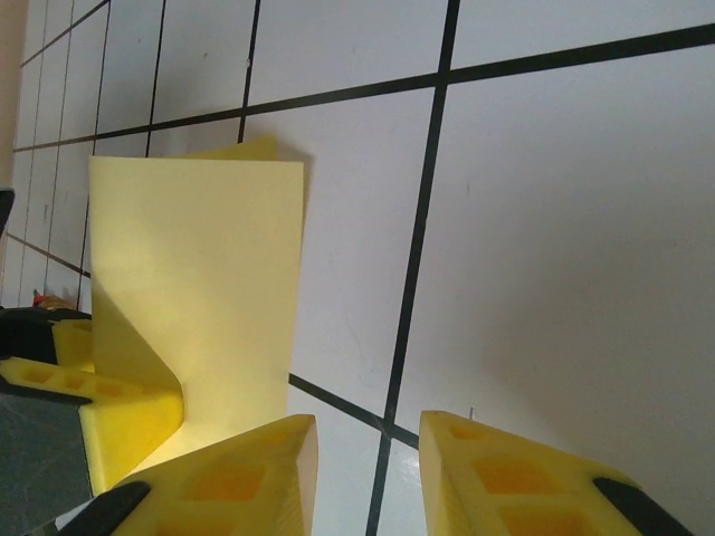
Question: Please check if the fingers are aligned to the yellow paper @ (197, 237) within 0.05 metres. Yes or no?
Answer: No

Question: how far do I still have to push forward to be even with the yellow paper @ (197, 237)
Answer: About 0.085 metres

